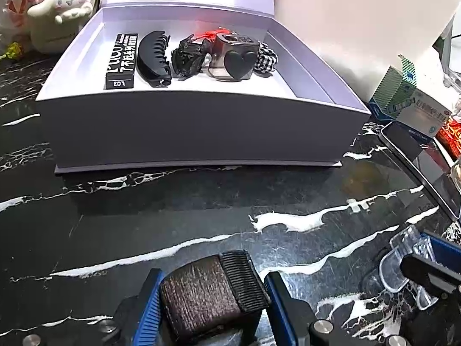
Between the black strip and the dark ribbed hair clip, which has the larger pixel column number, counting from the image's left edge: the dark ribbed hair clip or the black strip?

the dark ribbed hair clip

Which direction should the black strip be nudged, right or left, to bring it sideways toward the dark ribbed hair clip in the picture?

right

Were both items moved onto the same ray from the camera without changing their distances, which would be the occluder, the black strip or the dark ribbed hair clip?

the dark ribbed hair clip

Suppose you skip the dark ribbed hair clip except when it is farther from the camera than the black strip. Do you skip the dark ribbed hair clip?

yes

